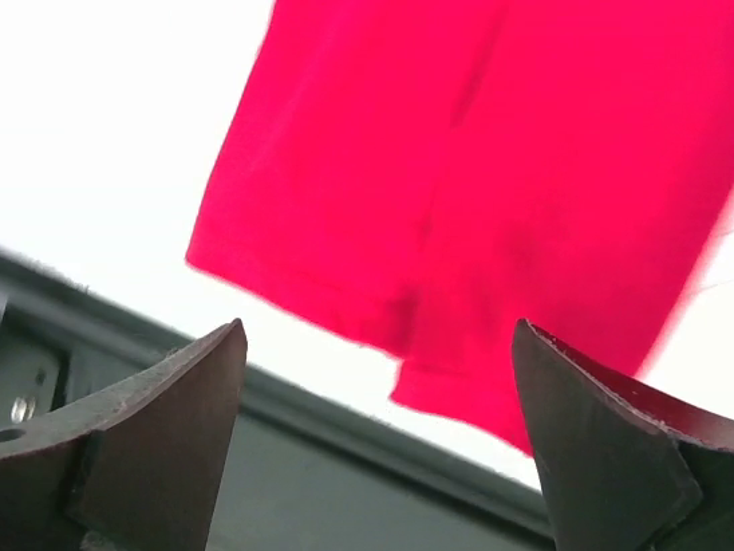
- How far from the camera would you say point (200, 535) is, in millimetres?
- 116 millimetres
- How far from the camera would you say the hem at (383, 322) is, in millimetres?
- 244 millimetres
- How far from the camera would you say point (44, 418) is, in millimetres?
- 87 millimetres
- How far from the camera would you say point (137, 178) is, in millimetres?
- 271 millimetres
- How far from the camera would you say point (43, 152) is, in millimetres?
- 285 millimetres
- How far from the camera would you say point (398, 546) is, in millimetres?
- 256 millimetres
